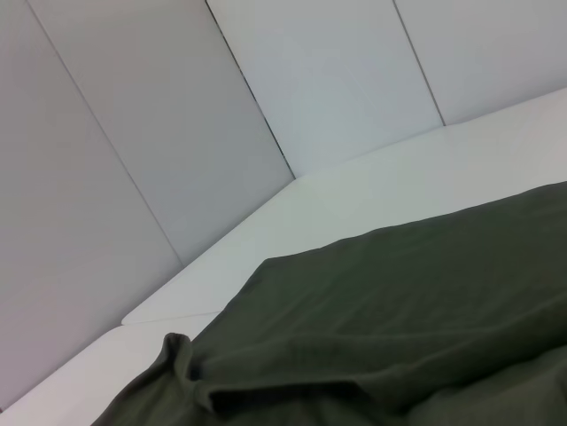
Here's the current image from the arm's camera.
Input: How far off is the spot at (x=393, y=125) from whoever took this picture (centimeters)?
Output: 114.6 centimeters.
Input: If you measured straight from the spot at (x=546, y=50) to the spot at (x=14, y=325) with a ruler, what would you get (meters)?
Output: 0.972 meters.
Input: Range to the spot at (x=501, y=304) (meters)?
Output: 0.413 meters.
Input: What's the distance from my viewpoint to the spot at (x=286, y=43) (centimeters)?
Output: 118.8 centimeters.
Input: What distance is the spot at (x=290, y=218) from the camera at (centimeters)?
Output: 102.6 centimeters.
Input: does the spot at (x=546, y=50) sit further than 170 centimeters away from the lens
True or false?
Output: False.
